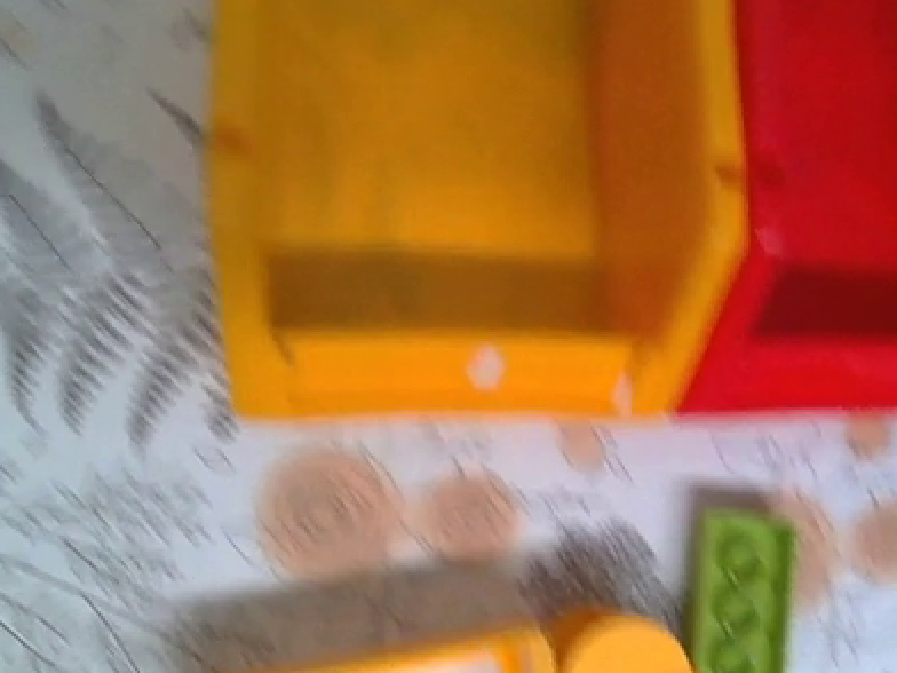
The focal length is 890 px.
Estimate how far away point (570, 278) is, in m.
0.279
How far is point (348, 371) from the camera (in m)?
0.226
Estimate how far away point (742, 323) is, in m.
0.230
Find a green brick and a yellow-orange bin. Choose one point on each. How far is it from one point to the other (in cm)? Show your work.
Green brick: pixel (742, 552), depth ≈ 28.3 cm
Yellow-orange bin: pixel (479, 154), depth ≈ 27.3 cm
Difference in the image plane ≈ 14.9 cm
Depth difference = 28.3 - 27.3 = 1.0 cm
Total distance = √(difference in the image plane² + depth difference²) = √(14.9² + 1.0²) = 14.9 cm
